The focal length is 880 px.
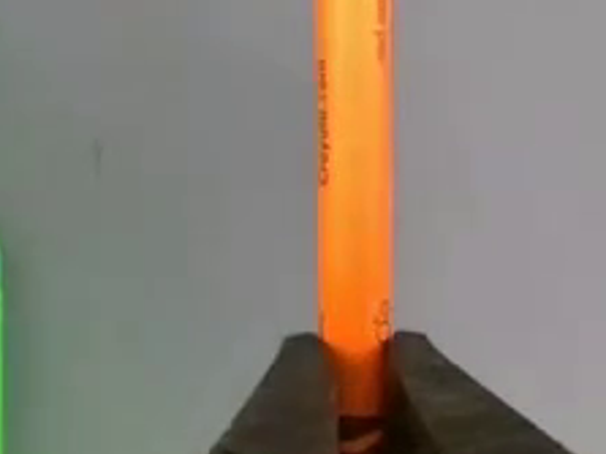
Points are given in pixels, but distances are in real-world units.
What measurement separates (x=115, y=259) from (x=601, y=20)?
0.10 metres

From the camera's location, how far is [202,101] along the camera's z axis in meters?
0.17

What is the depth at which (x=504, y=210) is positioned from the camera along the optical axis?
0.17 metres

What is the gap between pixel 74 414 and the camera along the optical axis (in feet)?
0.58

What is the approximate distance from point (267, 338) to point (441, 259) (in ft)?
0.12

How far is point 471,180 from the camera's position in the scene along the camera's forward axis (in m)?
0.17

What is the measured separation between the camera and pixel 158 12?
0.533 feet

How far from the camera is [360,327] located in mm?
101

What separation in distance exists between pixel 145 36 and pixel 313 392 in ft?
0.32

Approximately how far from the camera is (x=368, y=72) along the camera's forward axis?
0.10 meters

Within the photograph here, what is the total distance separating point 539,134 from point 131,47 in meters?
0.08

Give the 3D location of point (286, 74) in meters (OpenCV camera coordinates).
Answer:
(-0.003, -0.028, 0.165)

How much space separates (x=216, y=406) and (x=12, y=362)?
42 mm

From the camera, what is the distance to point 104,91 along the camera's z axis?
165 mm

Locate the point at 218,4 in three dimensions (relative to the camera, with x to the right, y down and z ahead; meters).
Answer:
(-0.016, -0.041, 0.163)

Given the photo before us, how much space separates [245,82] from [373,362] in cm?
8.0

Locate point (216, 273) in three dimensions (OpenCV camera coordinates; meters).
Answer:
(-0.017, 0.009, 0.173)

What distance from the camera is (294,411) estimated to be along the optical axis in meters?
0.08
